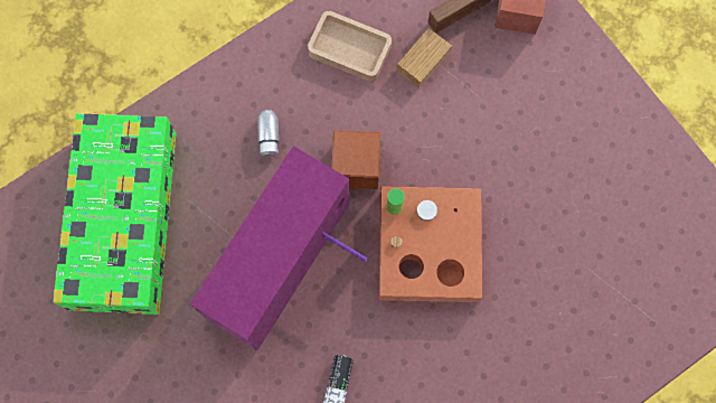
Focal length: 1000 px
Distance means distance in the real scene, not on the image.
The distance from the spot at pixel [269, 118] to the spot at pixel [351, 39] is 12 cm.
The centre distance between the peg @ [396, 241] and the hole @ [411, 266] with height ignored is 3 cm.
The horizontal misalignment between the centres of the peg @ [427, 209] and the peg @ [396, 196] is 3 cm.
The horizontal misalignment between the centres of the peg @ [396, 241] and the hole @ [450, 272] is 6 cm.
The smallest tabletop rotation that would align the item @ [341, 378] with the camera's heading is 12 degrees.
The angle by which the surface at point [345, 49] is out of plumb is 90 degrees.
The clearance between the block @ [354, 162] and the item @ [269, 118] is 5 cm.
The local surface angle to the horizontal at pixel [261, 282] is 0 degrees.
